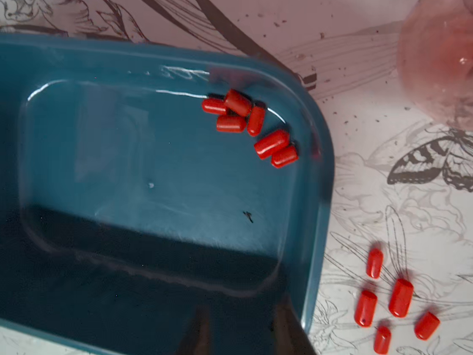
### Side of the glossy teal storage box at (102, 215) with respect to the end effector: left or right?
Left

### How far forward, along the gripper's axis, is the glossy teal storage box at (102, 215) from the tips of the jaws in centimetres?
12.2 cm

